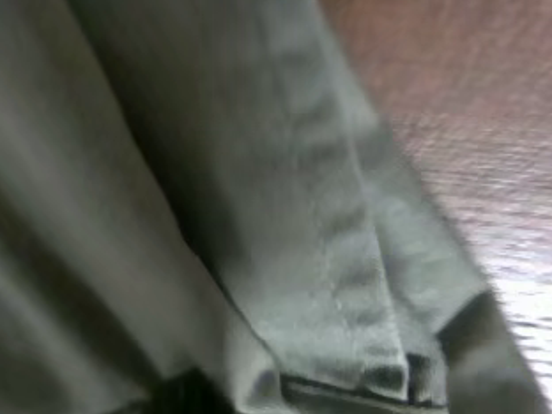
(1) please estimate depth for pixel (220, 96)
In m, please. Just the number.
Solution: 0.091
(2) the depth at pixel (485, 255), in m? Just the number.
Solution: 0.104
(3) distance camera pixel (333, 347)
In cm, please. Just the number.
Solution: 10.7
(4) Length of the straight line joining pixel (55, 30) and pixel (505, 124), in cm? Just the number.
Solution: 7.1
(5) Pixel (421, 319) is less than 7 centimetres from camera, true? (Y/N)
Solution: N
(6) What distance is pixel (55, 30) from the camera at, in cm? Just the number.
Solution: 8.5
